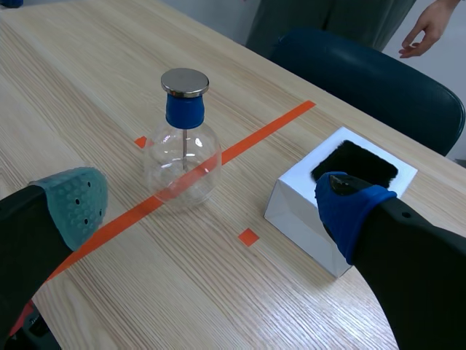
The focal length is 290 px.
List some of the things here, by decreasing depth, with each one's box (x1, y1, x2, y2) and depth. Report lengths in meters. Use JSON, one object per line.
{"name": "dark blue chair", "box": [271, 28, 465, 155], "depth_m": 0.582}
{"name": "black brush", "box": [311, 140, 398, 188], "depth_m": 0.349}
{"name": "white box", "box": [264, 128, 417, 277], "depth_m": 0.322}
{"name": "clear glass bottle", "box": [144, 69, 221, 207], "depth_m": 0.303}

